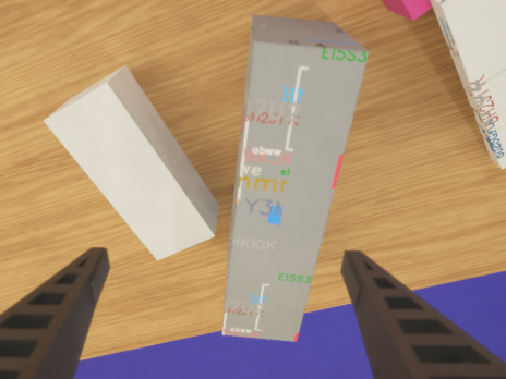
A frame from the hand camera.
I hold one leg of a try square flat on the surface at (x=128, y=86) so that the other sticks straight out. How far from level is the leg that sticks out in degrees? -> Approx. 0 degrees.
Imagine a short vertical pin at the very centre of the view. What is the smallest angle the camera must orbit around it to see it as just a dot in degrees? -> Approx. 31 degrees.
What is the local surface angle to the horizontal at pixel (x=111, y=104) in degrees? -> Approx. 1 degree.
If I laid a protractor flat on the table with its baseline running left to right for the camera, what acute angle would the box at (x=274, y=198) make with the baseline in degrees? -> Approx. 84 degrees.
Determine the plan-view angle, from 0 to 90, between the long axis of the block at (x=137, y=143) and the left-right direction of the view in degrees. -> Approx. 63 degrees.
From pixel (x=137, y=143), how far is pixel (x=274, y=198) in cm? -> Approx. 9cm.
